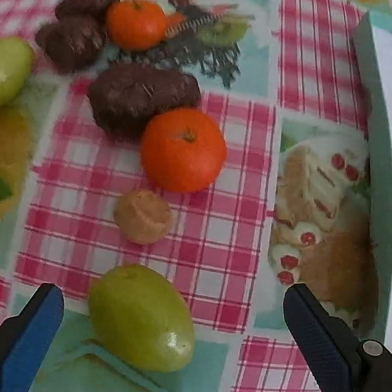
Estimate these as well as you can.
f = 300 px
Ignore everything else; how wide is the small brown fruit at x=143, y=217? 2.4 centimetres wide.
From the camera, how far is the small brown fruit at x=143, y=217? I'd say 12.3 centimetres.
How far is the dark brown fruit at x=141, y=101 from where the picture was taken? Roughly 12.8 centimetres.
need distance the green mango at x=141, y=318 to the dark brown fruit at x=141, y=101 Just about 9.3 centimetres.
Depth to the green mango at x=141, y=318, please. 10.6 centimetres or so.
